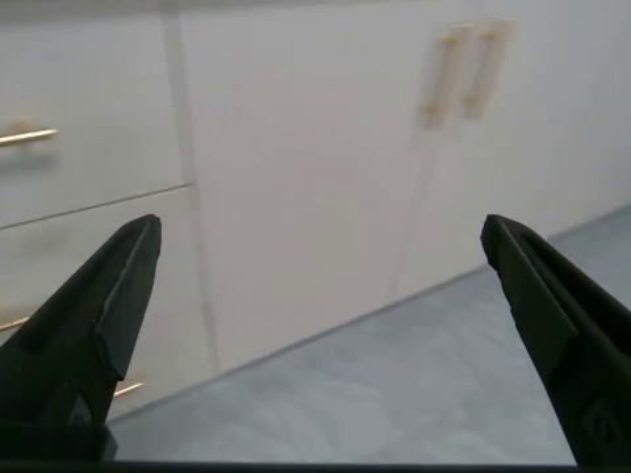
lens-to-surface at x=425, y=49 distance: 57.2 cm
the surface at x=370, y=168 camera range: 67.0 cm
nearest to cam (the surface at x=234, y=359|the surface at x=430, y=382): the surface at x=234, y=359
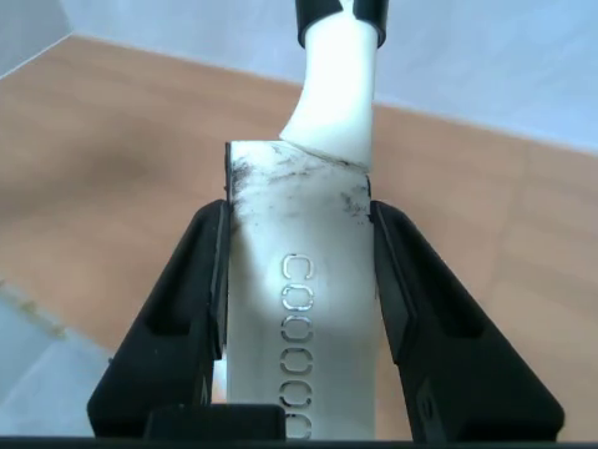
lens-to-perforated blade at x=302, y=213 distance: 14.0 cm
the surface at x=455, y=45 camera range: 62.0 cm
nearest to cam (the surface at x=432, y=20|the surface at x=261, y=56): the surface at x=432, y=20
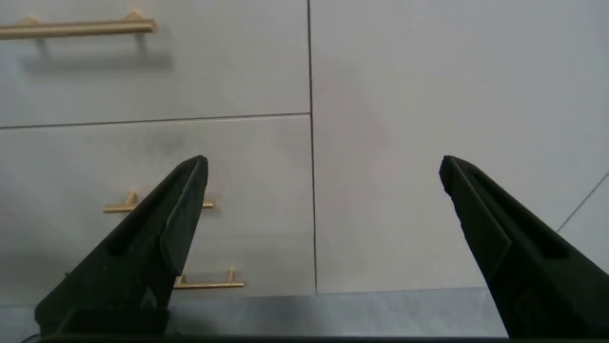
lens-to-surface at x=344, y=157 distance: 37.9 cm
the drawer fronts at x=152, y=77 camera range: 29.9 cm
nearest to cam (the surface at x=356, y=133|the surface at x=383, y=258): the surface at x=356, y=133
